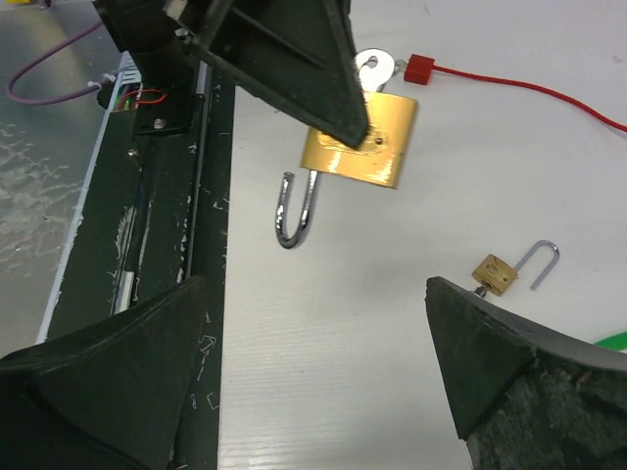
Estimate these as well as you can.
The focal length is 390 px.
Right now, the brass padlock at (495, 274) is 24.6 centimetres from the gripper tips.
